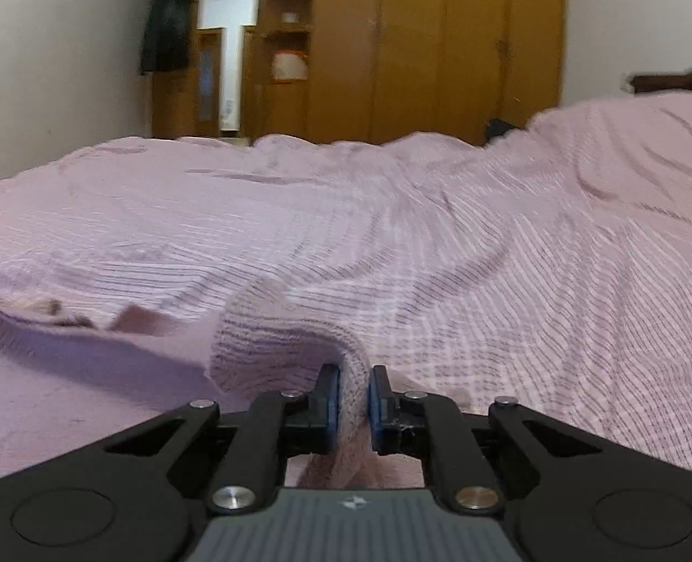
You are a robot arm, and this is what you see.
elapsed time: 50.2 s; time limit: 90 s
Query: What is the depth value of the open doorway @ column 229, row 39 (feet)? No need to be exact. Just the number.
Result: 9
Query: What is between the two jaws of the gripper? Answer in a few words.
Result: A fold of pink fabric
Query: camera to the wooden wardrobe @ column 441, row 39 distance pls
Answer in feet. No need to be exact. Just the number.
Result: 7
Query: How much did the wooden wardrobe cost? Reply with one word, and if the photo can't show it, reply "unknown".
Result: Unknown
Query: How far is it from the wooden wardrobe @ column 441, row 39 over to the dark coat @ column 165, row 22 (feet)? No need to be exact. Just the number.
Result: 6
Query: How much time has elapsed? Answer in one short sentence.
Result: The elapsed time is 50.2 s.
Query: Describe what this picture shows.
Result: A black two-jawed gripper pinches a fold of pale pink fabric on a rumpled, striped cloth surface, with wooden cabinets in the background.
